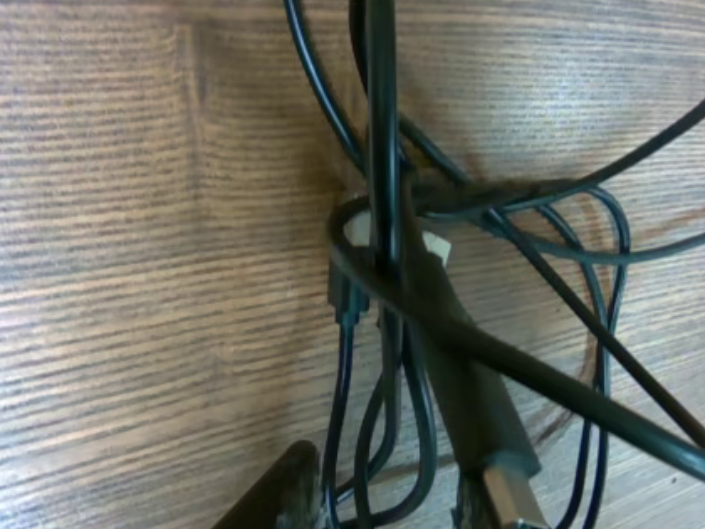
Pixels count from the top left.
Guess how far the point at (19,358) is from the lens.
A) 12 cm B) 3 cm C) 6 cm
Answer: A)
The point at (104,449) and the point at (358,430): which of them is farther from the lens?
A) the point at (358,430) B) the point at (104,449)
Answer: A)
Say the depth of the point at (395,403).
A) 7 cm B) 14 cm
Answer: B)
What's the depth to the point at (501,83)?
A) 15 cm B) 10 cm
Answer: A)
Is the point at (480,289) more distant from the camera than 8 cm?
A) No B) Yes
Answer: B)
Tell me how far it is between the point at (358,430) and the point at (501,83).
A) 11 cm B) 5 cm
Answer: A)
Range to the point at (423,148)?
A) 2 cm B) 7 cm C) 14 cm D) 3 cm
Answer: C)
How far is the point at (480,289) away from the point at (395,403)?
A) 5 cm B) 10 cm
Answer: A)
